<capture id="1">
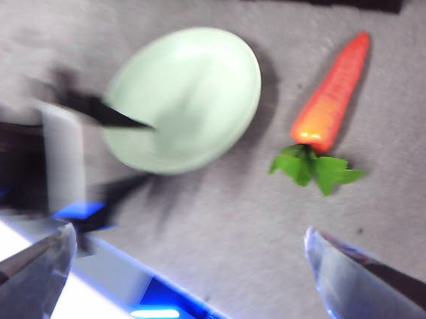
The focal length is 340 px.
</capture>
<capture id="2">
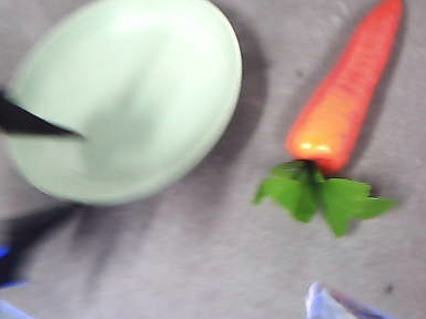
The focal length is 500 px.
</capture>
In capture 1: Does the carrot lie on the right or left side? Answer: right
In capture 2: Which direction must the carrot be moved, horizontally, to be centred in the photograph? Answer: left
